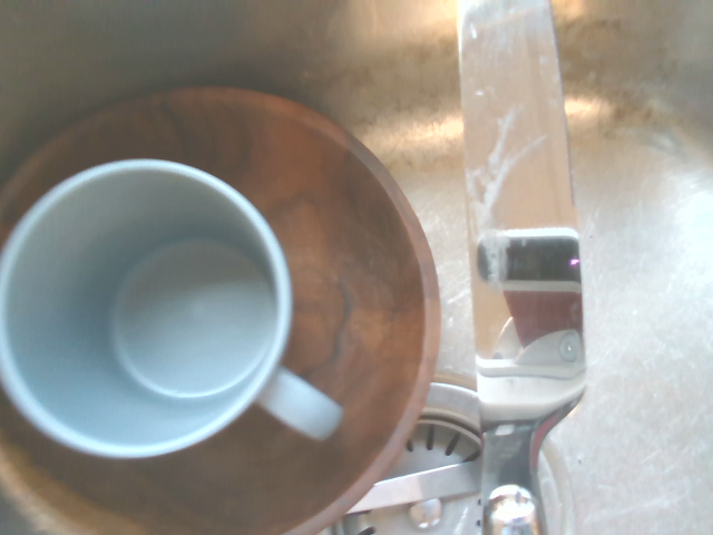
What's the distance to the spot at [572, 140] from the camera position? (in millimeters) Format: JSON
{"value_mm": 319}
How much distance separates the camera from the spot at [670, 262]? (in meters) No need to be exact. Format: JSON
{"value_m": 0.31}
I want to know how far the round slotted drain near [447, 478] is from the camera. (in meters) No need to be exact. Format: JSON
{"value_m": 0.30}
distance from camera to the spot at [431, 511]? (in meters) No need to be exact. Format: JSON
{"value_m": 0.30}
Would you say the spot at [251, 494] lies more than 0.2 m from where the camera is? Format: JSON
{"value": true}
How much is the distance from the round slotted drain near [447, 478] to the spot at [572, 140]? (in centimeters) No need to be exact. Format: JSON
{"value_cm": 17}
